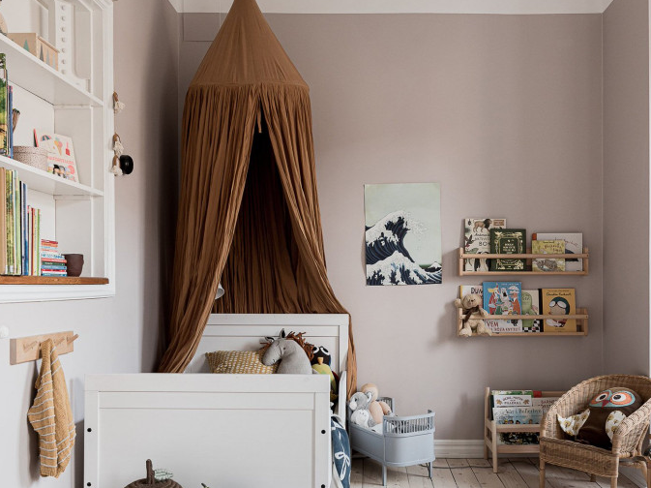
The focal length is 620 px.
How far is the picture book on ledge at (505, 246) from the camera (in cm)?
387.7
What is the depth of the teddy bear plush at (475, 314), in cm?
383.2
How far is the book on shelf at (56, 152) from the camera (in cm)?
256.1
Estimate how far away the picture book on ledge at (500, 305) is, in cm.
388.9
